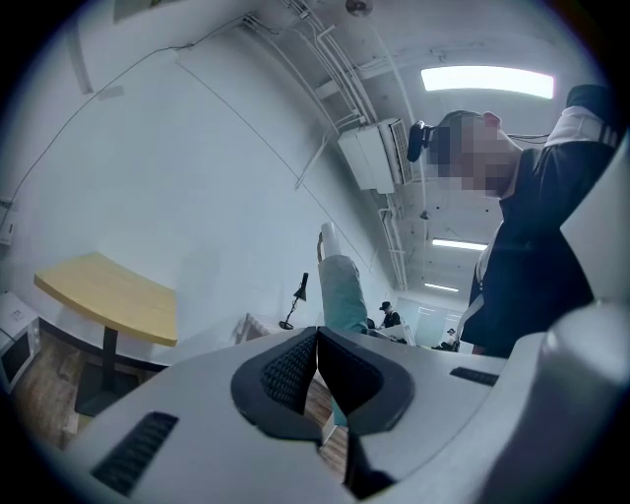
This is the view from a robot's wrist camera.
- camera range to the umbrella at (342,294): 23 centimeters.
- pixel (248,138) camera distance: 100 centimeters.
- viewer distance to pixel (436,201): 235 centimeters.
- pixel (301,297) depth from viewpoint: 129 centimeters.
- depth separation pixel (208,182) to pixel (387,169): 74 centimeters.
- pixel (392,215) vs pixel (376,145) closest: Pixel (376,145).
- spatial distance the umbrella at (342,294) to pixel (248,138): 141 centimeters.
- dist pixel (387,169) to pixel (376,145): 35 centimeters.
